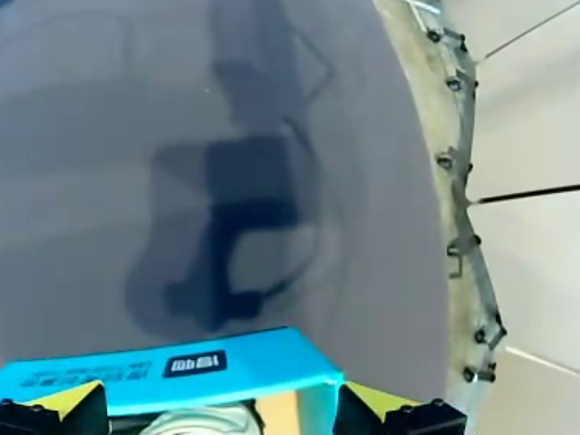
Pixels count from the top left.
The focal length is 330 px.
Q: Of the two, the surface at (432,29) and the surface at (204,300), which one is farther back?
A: The surface at (432,29)
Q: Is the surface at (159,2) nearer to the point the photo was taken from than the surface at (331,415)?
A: No
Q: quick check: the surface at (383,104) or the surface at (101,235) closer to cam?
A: The surface at (101,235)
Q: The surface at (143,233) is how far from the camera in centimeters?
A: 32.2 cm
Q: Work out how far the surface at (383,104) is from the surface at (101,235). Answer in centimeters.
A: 38.9 cm
